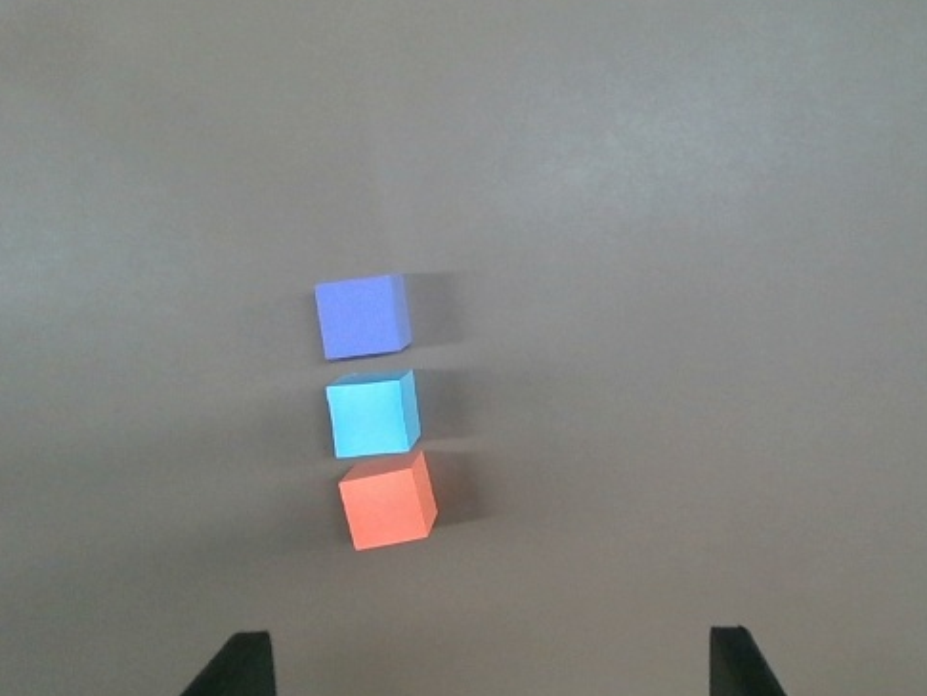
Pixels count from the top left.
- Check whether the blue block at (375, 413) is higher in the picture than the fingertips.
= yes
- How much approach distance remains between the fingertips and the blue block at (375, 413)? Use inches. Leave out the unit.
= 17.0
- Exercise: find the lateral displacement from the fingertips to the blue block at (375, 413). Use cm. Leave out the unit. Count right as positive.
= -11.8
